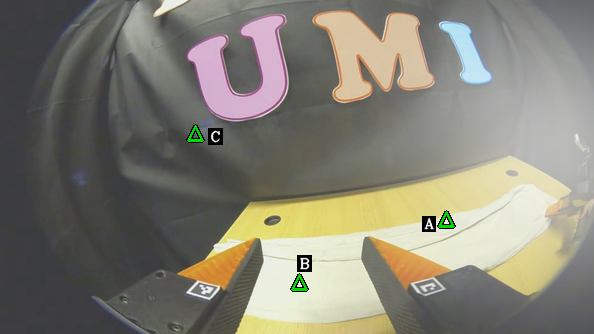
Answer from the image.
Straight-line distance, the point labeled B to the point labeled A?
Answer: 35.5 cm.
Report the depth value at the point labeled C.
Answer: 52.6 cm.
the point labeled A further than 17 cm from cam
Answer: Yes.
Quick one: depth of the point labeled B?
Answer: 30.8 cm.
